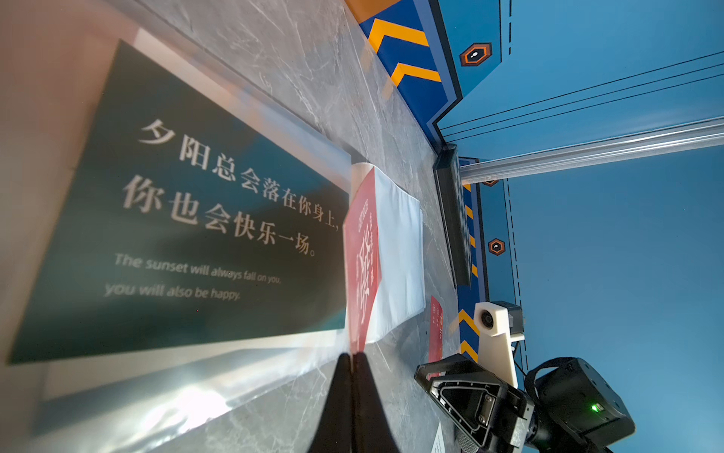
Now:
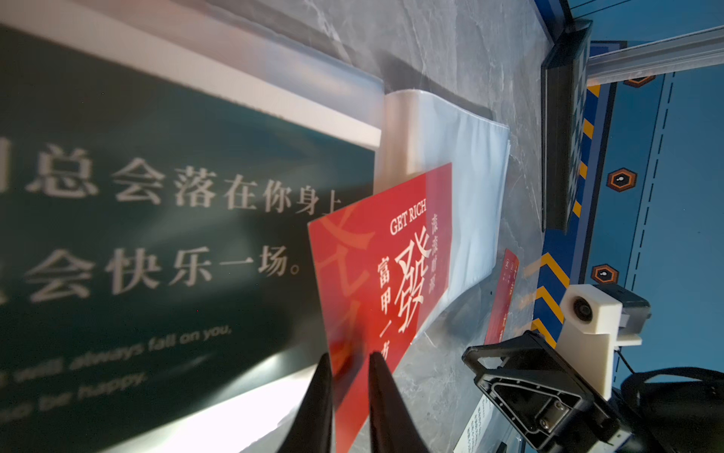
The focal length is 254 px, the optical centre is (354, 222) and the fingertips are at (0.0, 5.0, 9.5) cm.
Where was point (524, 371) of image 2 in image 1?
[461, 374]
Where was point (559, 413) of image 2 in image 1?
[489, 405]
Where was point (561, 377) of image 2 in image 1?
[485, 374]
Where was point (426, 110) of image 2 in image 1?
[374, 176]
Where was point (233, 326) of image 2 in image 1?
[282, 279]
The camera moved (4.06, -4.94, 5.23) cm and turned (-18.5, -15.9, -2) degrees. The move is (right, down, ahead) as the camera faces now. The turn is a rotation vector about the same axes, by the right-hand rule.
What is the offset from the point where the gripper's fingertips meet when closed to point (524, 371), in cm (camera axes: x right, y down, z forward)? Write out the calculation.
Match in image 1: (461, 374)
Lens distortion: small
Without the rotation = (461, 374) rotated by (18.5, 15.9, 2) degrees = (530, 297)
Disparity in y = 297 − 371 = -74 px
Pixels from centre = 297 − 222 = 75 px
Depth = (focal length × move down − pixels from centre × move ahead) ÷ disparity = (254 × (-4.94) − 75 × 5.23) ÷ (-74) = (-1254.76 − 392.25) ÷ (-74) = -1647.01 ÷ (-74) = 22.3 cm
Right of the camera ≈ 15.1 cm
Down from the camera ≈ 12.3 cm
Offset = (right, down, depth) − fingertips = (15.1, 12.3, 22.3) − (0.0, 5.0, 9.5) = (15.1, 7.3, 12.8) cm
Between the fingers? no
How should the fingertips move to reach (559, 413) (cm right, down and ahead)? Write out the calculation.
Match in image 1: (489, 405)
Lens distortion: small
Without the rotation = (489, 405) rotated by (18.5, 15.9, 2) degrees = (556, 328)
Disparity in y = 328 − 413 = -85 px
Pixels from centre = 328 − 222 = 106 px
Depth = (focal length × move down − pixels from centre × move ahead) ÷ disparity = (254 × (-4.94) − 106 × 5.23) ÷ (-85) = (-1254.76 − 554.38) ÷ (-85) = -1809.14 ÷ (-85) = 21.3 cm
Right of the camera ≈ 17.3 cm
Down from the camera ≈ 15.1 cm
Offset = (right, down, depth) − fingertips = (17.3, 15.1, 21.3) − (0.0, 5.0, 9.5) = (17.3, 10.1, 11.8) cm
Between the fingers? no
